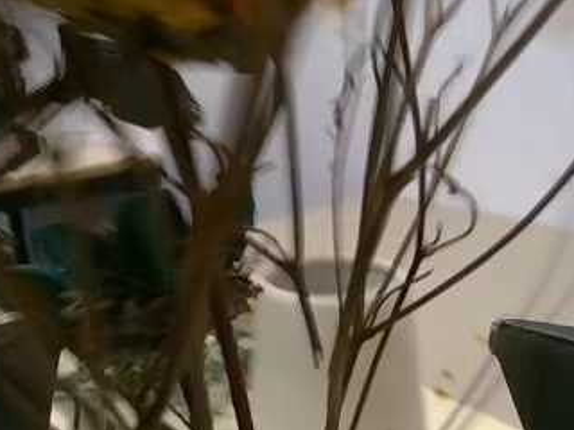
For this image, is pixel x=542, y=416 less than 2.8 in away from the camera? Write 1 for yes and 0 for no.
0

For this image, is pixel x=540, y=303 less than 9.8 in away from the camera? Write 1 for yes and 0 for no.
0

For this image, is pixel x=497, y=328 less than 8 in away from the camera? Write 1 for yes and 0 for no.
1

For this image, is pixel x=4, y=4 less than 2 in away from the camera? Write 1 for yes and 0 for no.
0

